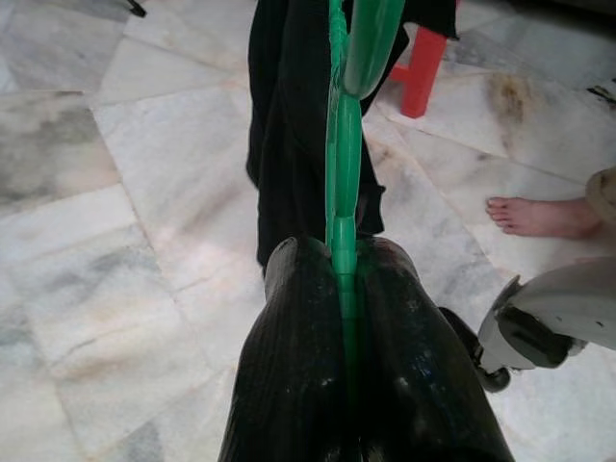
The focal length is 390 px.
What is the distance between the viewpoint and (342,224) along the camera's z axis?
0.082 meters

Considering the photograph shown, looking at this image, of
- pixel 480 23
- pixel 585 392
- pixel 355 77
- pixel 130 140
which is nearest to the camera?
pixel 355 77

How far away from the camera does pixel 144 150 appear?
93.2cm

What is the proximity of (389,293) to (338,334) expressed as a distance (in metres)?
0.011

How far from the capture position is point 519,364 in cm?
49.6

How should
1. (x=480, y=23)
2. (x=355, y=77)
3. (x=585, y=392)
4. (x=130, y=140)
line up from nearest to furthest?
(x=355, y=77) → (x=585, y=392) → (x=130, y=140) → (x=480, y=23)

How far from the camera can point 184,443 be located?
0.739 meters

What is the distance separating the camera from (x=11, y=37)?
3.387 ft

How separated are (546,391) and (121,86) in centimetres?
120.3

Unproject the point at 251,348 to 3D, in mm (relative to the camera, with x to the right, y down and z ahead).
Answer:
(-10, 19, 64)

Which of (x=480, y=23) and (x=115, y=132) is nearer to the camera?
(x=115, y=132)

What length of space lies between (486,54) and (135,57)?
3.141 ft

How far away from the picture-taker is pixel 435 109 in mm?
1021

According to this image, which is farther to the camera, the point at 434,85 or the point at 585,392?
the point at 434,85

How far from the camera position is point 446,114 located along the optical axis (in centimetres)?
101.9

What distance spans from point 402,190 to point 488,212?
0.207 meters

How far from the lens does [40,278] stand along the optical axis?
0.828 metres

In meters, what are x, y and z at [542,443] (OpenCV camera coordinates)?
(0.445, 0.413, 0.760)

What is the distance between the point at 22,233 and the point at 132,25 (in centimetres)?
61.3

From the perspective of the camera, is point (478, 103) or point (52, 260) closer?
point (52, 260)

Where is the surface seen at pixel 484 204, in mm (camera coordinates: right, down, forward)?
(408, -63, 932)

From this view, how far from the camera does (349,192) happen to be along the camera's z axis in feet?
0.272

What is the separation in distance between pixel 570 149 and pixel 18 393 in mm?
1356
